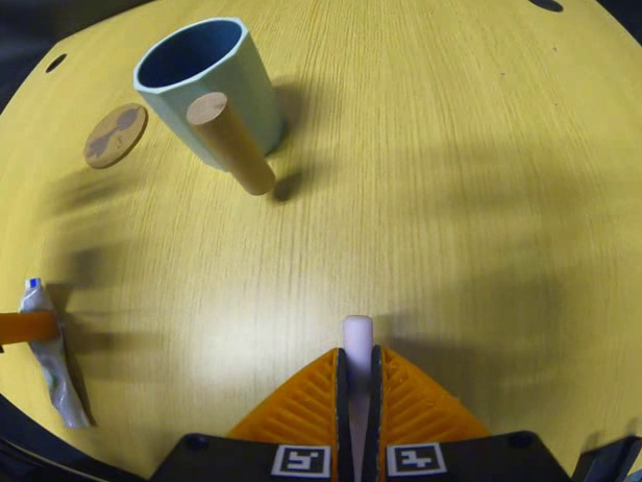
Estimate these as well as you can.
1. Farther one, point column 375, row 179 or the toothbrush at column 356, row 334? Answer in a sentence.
Point column 375, row 179 is further.
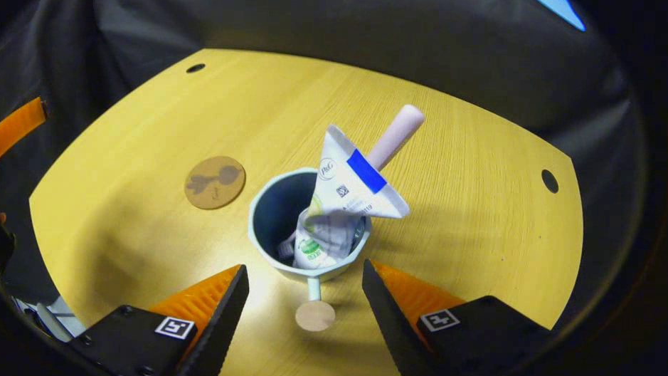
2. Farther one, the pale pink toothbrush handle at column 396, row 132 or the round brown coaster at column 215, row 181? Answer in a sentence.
The round brown coaster is further.
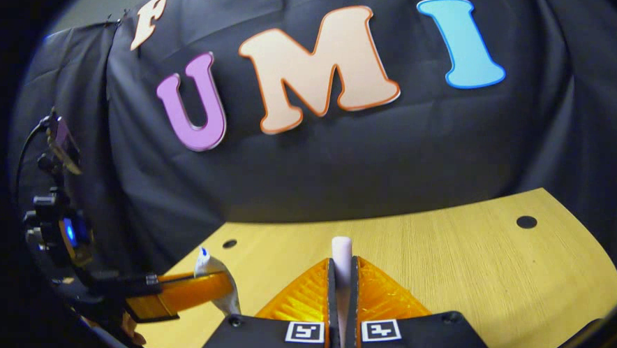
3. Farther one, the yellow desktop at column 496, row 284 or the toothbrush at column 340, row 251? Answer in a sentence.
The yellow desktop is further.
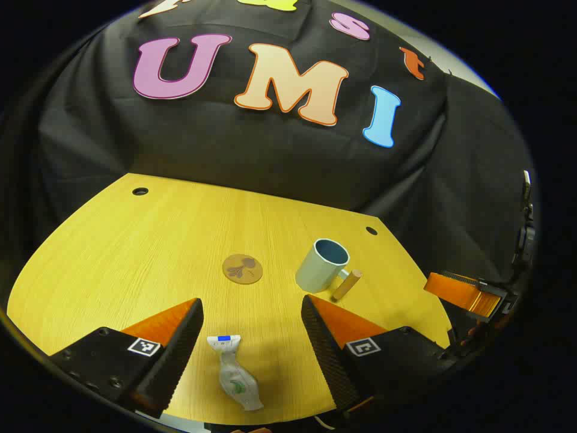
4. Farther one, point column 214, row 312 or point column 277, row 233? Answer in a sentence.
Point column 277, row 233 is further.
